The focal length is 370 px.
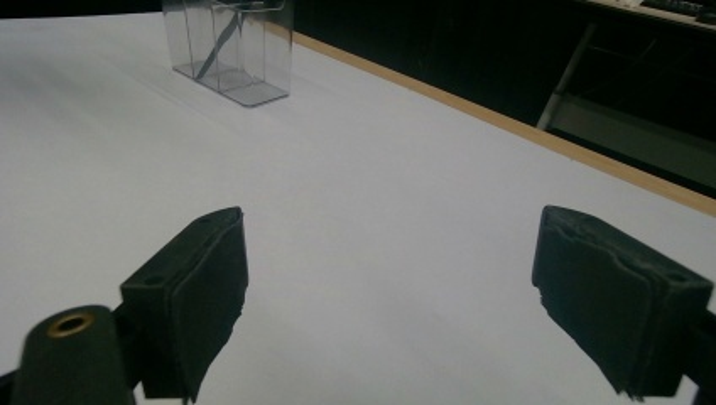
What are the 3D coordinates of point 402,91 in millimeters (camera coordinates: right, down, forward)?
(56, -135, 450)

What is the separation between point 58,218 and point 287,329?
0.151m

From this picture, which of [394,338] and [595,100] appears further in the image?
[595,100]

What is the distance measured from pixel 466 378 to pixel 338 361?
0.198ft

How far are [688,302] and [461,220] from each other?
0.206 metres

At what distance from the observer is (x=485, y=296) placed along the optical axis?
0.695ft

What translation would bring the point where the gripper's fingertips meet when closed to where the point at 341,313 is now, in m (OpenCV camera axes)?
(-0.017, 0.050, 0.076)

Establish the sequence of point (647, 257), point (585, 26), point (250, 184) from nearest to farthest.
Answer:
point (647, 257)
point (250, 184)
point (585, 26)

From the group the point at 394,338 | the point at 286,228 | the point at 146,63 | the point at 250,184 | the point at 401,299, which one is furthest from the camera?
the point at 146,63

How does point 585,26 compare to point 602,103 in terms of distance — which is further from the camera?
point 602,103

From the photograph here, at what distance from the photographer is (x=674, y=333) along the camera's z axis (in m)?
0.062

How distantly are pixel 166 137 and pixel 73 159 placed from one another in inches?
2.49

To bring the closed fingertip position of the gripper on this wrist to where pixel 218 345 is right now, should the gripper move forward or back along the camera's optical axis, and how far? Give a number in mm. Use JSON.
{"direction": "back", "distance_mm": 33}

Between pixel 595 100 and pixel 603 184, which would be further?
pixel 595 100

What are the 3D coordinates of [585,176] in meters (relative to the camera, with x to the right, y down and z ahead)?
(0.217, -0.025, 0.348)

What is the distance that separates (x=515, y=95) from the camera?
1.695 m

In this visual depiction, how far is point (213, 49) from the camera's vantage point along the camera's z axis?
34.1cm

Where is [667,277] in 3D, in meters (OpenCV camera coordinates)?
(0.052, 0.013, 0.061)

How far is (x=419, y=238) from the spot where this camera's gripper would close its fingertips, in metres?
0.135

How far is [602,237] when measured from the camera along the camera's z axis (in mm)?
76

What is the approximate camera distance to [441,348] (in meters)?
0.181

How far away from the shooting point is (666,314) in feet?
0.201

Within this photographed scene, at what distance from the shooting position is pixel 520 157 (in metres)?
0.358

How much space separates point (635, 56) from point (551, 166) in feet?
4.869

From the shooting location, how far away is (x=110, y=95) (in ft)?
1.083

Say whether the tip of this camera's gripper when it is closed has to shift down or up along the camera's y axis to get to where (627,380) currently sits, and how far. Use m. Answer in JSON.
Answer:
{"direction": "down", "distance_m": 0.027}

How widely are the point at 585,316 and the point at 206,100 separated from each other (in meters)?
0.358
